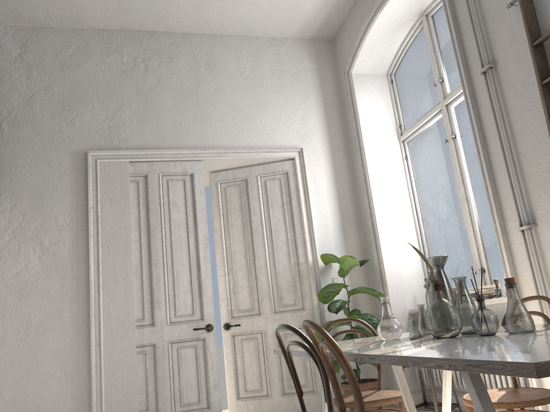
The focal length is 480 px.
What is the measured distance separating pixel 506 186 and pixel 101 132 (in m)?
3.98

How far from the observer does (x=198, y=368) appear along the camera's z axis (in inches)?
187

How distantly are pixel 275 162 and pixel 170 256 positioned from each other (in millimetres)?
1644

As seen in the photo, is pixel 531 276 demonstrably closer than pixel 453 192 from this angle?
Yes

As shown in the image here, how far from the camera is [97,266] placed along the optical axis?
4758 mm

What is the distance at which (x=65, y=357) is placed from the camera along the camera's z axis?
4486mm

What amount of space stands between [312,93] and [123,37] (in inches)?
91.1

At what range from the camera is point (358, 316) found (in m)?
4.67

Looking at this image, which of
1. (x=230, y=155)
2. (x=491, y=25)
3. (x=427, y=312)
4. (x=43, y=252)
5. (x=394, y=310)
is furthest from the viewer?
(x=230, y=155)

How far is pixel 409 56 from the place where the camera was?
5.35m

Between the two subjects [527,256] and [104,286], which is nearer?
[527,256]

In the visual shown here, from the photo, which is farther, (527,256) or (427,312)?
(527,256)

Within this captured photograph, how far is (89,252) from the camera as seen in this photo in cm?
474

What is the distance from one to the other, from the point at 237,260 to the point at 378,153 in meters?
2.03

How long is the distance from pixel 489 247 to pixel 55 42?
4.97 m

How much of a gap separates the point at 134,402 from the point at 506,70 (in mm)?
4224

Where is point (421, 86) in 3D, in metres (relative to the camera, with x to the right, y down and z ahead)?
(1.58, -1.34, 5.14)

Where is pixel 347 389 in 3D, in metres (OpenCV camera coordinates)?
(0.70, 1.72, 4.56)

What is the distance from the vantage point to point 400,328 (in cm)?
242

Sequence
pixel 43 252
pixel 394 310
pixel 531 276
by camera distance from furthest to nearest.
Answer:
pixel 394 310, pixel 43 252, pixel 531 276

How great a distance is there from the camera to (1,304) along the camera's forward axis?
4.48 m

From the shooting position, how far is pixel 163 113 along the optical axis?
535cm

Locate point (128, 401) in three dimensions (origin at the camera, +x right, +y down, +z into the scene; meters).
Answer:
(-1.39, 1.81, 4.51)
